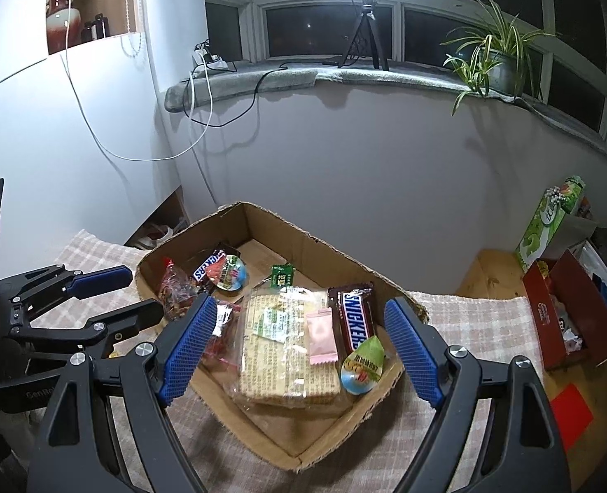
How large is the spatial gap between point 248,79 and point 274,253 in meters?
0.419

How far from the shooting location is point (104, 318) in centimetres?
10.6

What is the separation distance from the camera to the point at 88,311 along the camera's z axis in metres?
0.253

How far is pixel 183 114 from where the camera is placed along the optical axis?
0.563 metres

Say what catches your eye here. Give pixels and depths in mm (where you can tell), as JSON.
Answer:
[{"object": "pink-and-cream checked cloth", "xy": [475, 321], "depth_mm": 231}, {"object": "cardboard box", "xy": [330, 255], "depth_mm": 248}, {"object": "grey padded sill", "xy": [256, 80], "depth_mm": 469}, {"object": "biscuit pack", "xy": [285, 354], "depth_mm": 191}, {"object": "pink sachet", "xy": [321, 335], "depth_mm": 198}, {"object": "potted spider plant", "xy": [495, 59]}]

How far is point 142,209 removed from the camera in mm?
595

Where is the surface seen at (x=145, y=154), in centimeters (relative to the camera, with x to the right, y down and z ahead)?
(-43.0, -24.4, 56.2)

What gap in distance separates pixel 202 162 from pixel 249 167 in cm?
15.0

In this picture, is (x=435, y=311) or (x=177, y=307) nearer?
(x=177, y=307)

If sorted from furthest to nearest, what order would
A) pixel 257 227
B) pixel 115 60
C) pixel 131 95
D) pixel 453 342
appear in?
pixel 131 95
pixel 115 60
pixel 257 227
pixel 453 342

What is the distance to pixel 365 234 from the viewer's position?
695 mm

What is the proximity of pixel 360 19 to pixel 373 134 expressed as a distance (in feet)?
0.934

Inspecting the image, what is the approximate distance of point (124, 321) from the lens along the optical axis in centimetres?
11.5

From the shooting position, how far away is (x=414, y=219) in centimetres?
62.2

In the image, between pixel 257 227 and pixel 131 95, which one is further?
pixel 131 95

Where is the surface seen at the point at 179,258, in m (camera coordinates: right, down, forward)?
(-0.148, 0.016, 0.278)

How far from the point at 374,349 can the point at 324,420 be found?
0.247 feet

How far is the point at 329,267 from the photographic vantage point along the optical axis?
10.13 inches
